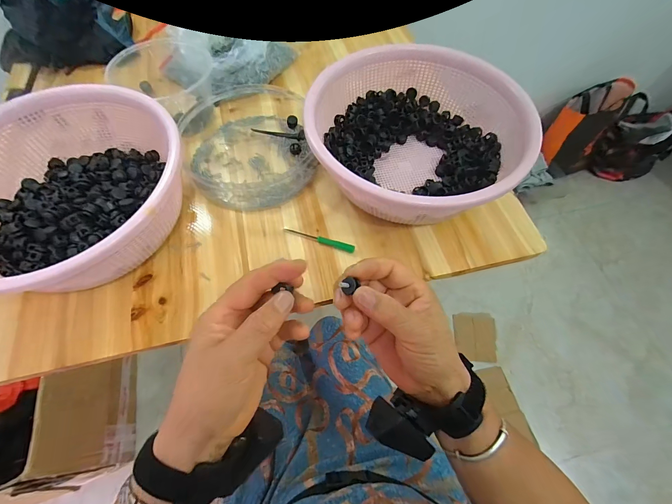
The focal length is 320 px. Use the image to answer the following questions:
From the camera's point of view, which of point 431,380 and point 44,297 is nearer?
point 431,380

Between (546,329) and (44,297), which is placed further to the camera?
(546,329)

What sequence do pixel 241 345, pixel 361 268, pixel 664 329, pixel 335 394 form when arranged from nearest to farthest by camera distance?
pixel 241 345 < pixel 361 268 < pixel 335 394 < pixel 664 329

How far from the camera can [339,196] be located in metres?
0.457

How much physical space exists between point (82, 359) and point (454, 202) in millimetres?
448

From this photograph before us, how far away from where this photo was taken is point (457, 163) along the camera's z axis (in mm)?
440

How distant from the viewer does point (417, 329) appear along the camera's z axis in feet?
0.760

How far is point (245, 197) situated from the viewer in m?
0.450

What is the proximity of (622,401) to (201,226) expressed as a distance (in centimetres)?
139.9

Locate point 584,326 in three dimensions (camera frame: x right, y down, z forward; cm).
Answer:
(97.0, 29.1, 123.8)

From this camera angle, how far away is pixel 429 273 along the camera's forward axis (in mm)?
396

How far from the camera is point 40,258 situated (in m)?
0.356

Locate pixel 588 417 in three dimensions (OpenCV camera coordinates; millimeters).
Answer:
(797, 522, 1002)

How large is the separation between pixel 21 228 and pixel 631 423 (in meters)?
1.552

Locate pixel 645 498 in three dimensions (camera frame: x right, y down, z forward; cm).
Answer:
(87.8, 70.1, 90.0)

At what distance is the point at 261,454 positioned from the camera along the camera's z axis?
0.265 m

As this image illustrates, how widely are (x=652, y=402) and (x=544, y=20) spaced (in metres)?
1.729

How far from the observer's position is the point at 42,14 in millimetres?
553

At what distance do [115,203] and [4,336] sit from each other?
7.68 inches

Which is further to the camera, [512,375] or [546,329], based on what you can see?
[546,329]

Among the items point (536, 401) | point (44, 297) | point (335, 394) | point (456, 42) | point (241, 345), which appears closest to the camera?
point (241, 345)

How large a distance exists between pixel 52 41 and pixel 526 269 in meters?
1.547

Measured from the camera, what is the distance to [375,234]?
1.400ft
